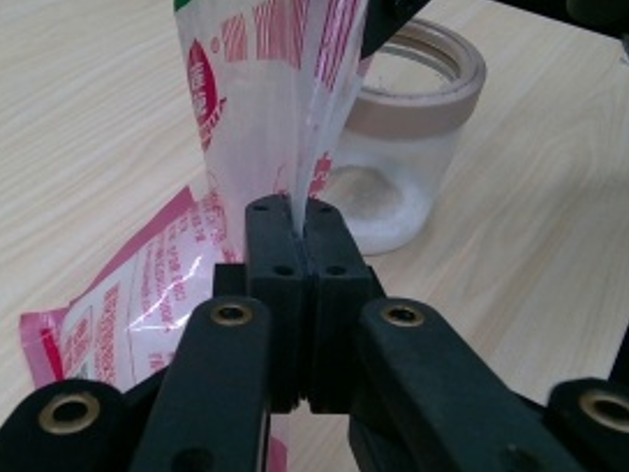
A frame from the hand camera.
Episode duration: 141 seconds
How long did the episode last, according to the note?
141 seconds

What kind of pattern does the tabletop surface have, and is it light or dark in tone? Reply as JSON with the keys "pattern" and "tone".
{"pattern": "wood grain", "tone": "light"}

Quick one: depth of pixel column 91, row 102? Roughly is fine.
About 0.33m.

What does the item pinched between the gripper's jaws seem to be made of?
It seems to be made of thin, flexible plastic.

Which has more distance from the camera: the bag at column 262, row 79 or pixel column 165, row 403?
The bag at column 262, row 79.

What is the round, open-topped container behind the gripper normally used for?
Storing food or dry goods

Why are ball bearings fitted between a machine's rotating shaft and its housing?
They reduce friction so the shaft can turn smoothly while being supported.

